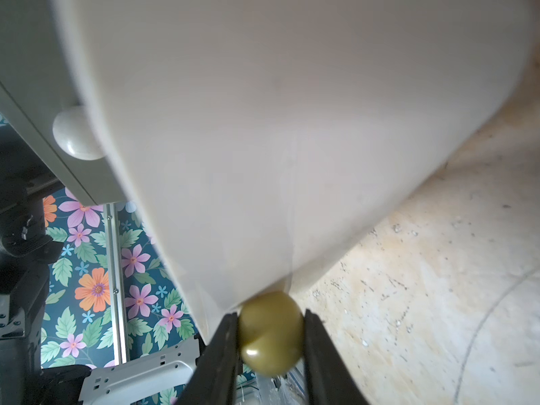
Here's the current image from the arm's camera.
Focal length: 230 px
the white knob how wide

2.2 centimeters

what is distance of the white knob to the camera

12.7 centimeters

